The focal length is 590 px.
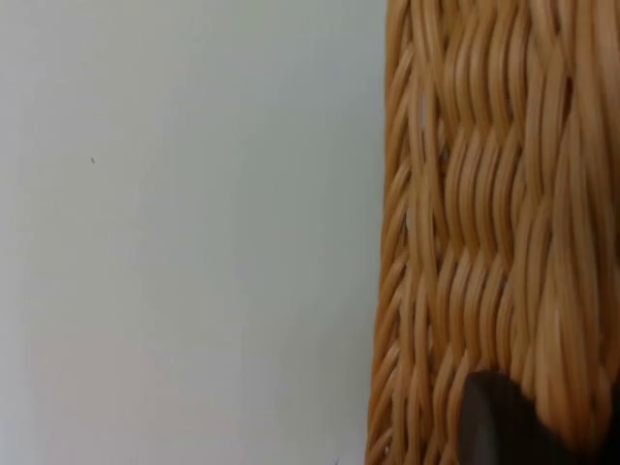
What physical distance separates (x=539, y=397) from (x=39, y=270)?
0.539ft

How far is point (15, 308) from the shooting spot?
0.194 meters

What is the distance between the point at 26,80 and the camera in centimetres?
19.0

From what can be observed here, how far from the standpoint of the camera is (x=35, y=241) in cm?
19.5

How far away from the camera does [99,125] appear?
20.2 cm

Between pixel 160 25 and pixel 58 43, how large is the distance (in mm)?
34

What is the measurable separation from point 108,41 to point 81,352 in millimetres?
106

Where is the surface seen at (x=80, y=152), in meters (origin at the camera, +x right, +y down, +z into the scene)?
(-0.078, -0.030, 0.200)

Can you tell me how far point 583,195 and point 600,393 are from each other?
29 millimetres

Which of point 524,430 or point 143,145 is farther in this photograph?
point 143,145

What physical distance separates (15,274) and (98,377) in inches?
1.80

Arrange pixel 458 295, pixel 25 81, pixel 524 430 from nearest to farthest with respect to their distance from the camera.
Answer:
1. pixel 524 430
2. pixel 458 295
3. pixel 25 81

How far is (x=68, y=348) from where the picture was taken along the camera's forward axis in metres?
0.205

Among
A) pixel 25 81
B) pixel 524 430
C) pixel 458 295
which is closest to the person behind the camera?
pixel 524 430

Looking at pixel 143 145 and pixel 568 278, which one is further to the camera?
pixel 143 145

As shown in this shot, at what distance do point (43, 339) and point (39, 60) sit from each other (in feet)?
0.298

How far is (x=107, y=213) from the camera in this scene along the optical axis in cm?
20.6

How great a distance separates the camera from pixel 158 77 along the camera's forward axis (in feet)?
0.691

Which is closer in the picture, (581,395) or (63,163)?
(581,395)

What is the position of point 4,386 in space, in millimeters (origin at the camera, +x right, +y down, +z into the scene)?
(-101, 47, 195)

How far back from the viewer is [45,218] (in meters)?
0.196

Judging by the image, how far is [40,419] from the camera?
0.665 feet

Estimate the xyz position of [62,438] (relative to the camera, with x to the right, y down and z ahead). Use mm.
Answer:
(-87, 68, 208)
